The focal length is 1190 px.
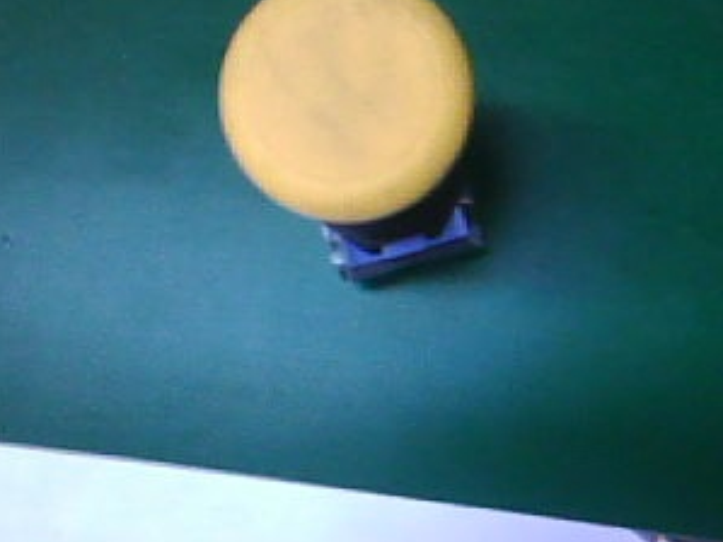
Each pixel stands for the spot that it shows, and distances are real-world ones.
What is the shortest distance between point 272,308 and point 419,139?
0.080 meters

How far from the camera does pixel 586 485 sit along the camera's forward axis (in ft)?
0.787

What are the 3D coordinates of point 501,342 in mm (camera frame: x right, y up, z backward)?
(29, -15, -246)

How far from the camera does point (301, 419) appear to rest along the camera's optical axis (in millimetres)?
248

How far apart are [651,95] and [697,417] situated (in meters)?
0.067

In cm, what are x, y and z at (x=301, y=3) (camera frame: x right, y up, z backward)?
(-0.9, 4.1, -18.5)

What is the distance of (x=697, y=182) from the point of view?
0.806 ft

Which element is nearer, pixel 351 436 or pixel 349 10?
pixel 349 10

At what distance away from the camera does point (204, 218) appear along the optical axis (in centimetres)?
25.6

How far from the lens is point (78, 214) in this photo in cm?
25.9

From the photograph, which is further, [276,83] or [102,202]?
[102,202]

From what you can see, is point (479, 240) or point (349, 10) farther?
point (479, 240)

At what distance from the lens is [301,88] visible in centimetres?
18.4

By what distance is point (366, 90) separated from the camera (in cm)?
18.3

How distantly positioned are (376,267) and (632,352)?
0.056 metres

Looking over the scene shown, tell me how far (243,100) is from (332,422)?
0.086 m

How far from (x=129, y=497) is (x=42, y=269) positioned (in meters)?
0.089

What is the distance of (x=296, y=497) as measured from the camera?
0.318 m

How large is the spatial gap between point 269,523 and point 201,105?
11.9cm

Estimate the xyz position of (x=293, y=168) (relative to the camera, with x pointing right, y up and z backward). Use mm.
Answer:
(-10, 16, -183)

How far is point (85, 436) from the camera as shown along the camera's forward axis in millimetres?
253
